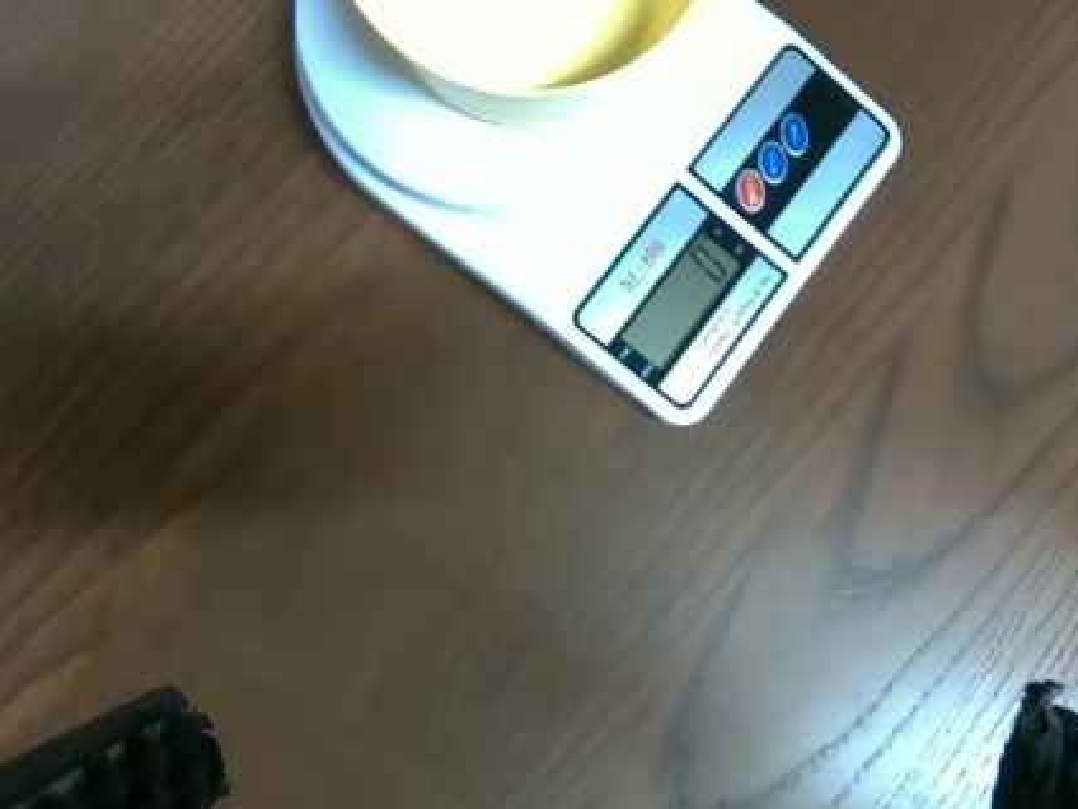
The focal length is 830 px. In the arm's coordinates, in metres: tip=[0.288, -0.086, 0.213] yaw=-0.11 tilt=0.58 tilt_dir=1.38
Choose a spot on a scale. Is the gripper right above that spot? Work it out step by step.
Scale: pixel (644, 214)
Where the gripper would land: (579, 618)
Error right in the image: about 0.021 m
Error up in the image: about 0.149 m
Image right, in the arm's axes = (cos(yaw), sin(yaw)) = (cos(-0.11), sin(-0.11)) = (0.994, -0.110)
Image up, in the arm's axes = (-sin(yaw), cos(yaw)) = (0.110, 0.994)
Move = error right * image right + error up * image up = 0.021 * (0.994, -0.110) + 0.149 * (0.110, 0.994) = (0.037, 0.146) m
Target = tip + move = (0.288, -0.086) + (0.037, 0.146) = (0.325, 0.060) m
Length of the move = sqrt(0.037^2 + 0.146^2) = 0.151 m
Lined up (within 0.02 m)? 0.151 >= 0.02, so no
